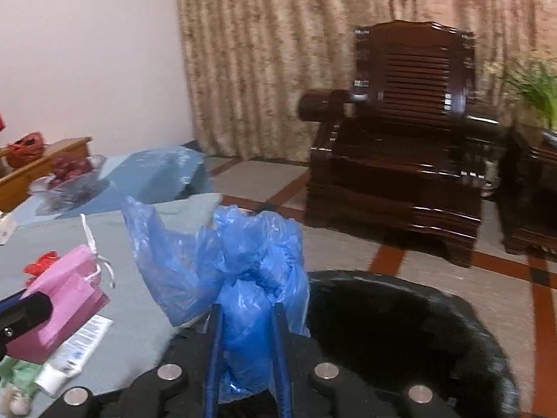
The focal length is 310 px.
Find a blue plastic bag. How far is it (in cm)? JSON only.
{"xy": [247, 263], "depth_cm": 12.4}
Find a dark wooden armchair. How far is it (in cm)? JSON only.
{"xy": [401, 150], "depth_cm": 127.4}
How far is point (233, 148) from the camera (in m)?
2.602
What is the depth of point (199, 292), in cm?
12.8
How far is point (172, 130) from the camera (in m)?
2.558
